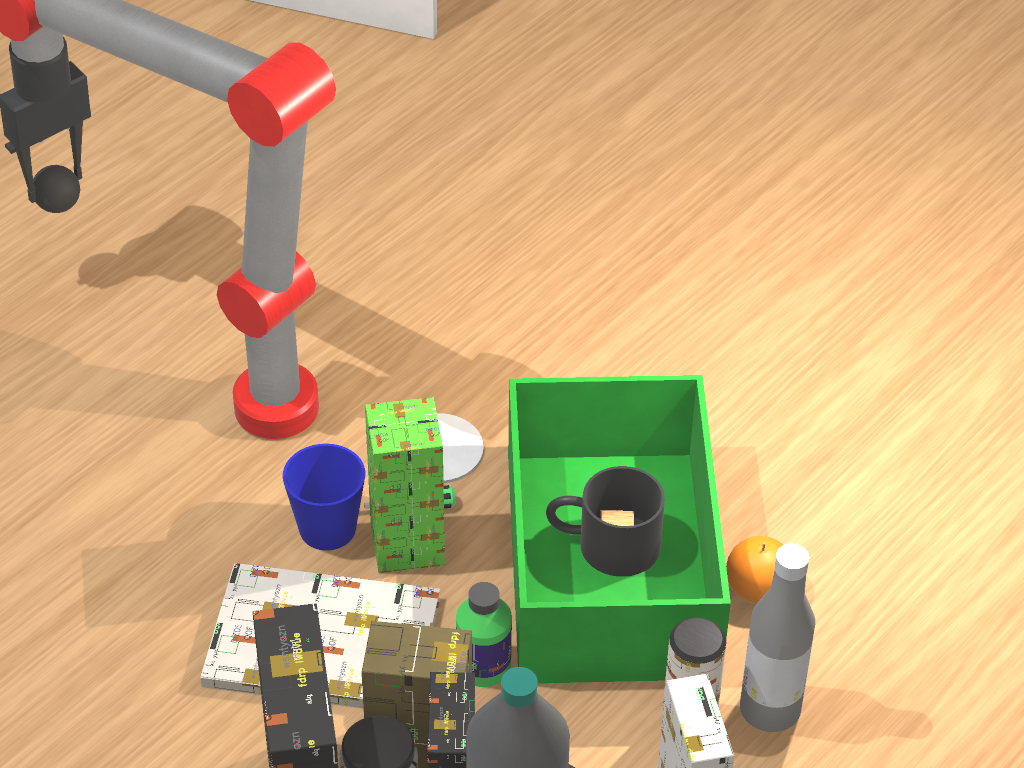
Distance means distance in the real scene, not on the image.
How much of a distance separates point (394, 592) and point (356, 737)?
0.829 feet

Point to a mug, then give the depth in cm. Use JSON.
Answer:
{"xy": [611, 539], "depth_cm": 244.8}

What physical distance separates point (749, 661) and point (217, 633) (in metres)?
0.527

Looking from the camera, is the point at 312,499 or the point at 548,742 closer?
the point at 548,742

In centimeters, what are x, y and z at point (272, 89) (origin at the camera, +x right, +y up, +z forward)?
(-22.1, 27.1, 224.8)

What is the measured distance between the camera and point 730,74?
304.6 centimetres

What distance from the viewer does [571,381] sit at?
251.5cm

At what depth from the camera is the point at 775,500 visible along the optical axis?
8.415ft

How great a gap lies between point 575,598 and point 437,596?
0.140 metres

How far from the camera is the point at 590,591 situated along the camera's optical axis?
247.5cm

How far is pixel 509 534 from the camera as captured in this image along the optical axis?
8.297ft

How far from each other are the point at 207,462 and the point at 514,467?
363mm

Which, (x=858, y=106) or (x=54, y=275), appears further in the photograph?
(x=858, y=106)

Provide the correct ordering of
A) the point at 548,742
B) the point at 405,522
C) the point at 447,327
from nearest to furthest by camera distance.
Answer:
the point at 548,742
the point at 405,522
the point at 447,327

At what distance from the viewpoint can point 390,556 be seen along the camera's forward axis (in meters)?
2.474

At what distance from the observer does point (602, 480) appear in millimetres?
2492

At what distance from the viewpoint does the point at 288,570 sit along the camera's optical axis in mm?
2472

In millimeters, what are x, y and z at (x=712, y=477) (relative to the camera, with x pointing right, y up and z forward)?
(199, -93, 2426)
